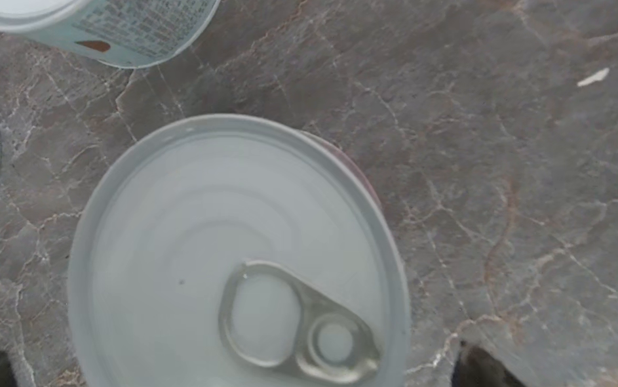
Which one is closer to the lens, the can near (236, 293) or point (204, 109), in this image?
the can near (236, 293)
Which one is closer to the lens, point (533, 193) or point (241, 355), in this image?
point (241, 355)
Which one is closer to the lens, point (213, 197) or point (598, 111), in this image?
point (213, 197)
